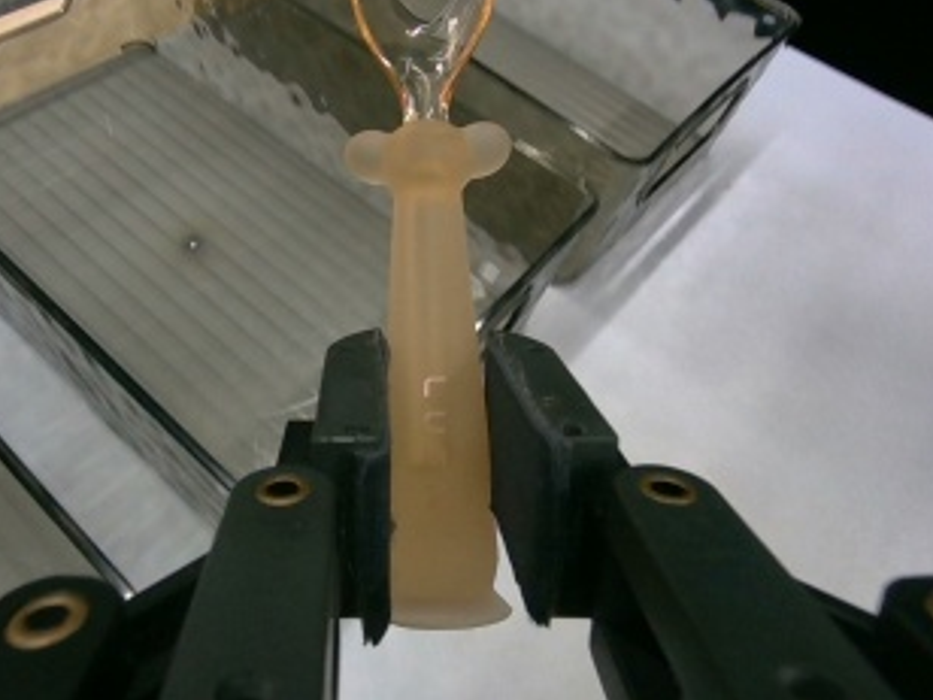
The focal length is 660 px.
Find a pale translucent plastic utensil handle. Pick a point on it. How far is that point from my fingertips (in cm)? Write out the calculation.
Where the fingertips would meet: pixel (437, 383), depth ≈ 11.4 cm
Pale translucent plastic utensil handle: pixel (431, 156), depth ≈ 9.0 cm
Forward = object depth - fingertip depth = 9.0 - 11.4 = -2.4 cm
Right of the fingertips ≈ -0.3 cm
Down from the fingertips ≈ -3.3 cm
Distance = √(forward² + right² + down²) = √((-2.4)² + (-0.3)² + (-3.3)²) = 4.1 cm
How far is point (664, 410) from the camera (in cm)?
26.8
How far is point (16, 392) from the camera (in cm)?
23.8
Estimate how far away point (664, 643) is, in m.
0.055
